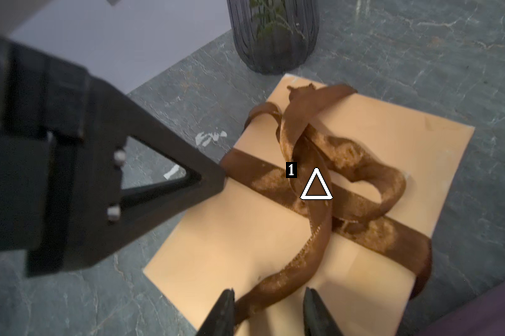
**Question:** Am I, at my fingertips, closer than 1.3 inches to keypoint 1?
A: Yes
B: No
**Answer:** B

